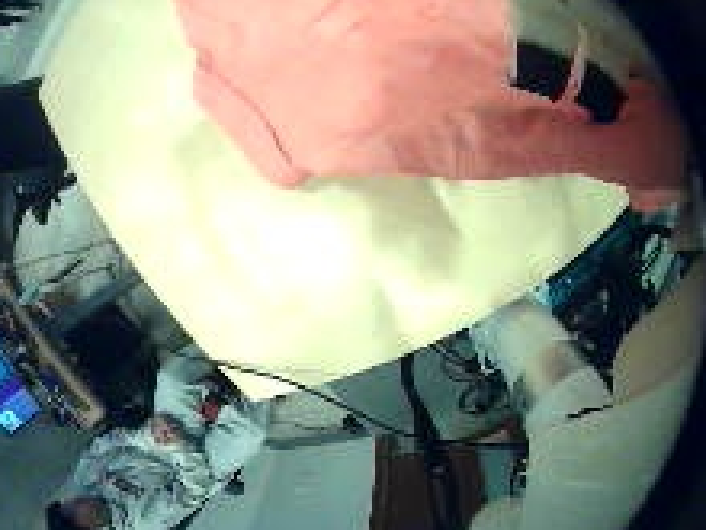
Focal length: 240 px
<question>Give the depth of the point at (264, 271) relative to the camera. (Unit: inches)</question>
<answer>Looks like 10.7 inches.</answer>
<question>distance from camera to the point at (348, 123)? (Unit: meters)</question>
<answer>Its depth is about 0.159 meters.</answer>
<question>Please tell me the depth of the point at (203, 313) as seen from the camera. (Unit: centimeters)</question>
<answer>It's roughly 29.8 centimeters from the lens.</answer>
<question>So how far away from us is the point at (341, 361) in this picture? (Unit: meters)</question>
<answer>The point at (341, 361) sits about 0.321 meters away.</answer>
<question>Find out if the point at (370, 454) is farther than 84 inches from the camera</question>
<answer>No.</answer>
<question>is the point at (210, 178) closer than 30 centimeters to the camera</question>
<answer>Yes.</answer>
